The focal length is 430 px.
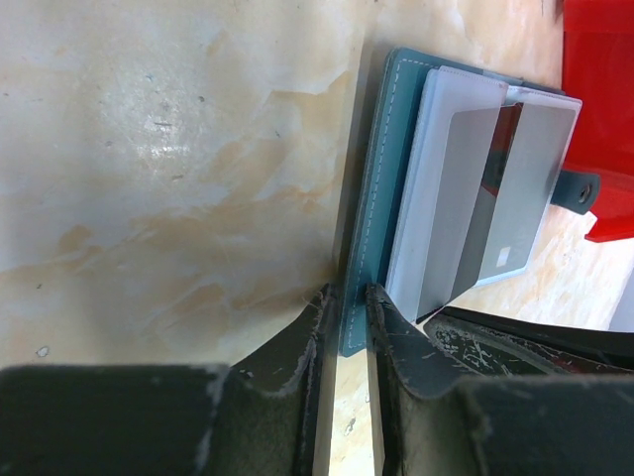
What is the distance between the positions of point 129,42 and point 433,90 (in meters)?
0.083

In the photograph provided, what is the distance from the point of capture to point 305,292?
145 millimetres

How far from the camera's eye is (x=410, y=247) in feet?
0.492

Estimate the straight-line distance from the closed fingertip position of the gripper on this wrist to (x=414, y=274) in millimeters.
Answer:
27

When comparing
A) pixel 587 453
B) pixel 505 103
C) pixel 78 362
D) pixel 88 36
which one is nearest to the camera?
pixel 587 453

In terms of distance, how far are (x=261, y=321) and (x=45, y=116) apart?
0.261 feet

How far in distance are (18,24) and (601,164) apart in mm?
250

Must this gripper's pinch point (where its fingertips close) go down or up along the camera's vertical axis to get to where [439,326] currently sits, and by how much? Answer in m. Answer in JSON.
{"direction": "down", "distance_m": 0.019}

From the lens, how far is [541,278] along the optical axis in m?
0.309

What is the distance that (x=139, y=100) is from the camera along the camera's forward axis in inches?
3.58

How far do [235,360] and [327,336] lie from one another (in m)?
0.045

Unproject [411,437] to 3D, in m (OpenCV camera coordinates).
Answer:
(0.012, 0.024, 0.051)

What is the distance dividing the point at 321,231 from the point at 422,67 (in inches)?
2.35

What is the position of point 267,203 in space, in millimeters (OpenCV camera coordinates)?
(-13, -10, 122)

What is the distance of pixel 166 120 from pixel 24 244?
0.122 feet

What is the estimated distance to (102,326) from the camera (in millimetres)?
103

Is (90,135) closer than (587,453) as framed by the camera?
No

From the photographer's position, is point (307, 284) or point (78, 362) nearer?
point (78, 362)

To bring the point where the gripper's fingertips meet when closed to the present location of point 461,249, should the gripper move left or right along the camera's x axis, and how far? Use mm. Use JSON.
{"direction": "right", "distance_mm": 50}

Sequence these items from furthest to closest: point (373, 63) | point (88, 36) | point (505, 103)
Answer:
point (505, 103) → point (373, 63) → point (88, 36)

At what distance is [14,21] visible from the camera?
0.075 m

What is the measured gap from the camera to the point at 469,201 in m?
0.168

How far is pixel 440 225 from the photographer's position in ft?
0.520

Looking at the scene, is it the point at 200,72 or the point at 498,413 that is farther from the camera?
the point at 200,72

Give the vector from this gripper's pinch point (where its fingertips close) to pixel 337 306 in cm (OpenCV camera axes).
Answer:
(-0.5, 0.3, -0.9)

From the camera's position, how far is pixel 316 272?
0.474ft

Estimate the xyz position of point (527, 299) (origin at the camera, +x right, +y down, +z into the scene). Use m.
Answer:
(0.156, 0.046, 0.305)
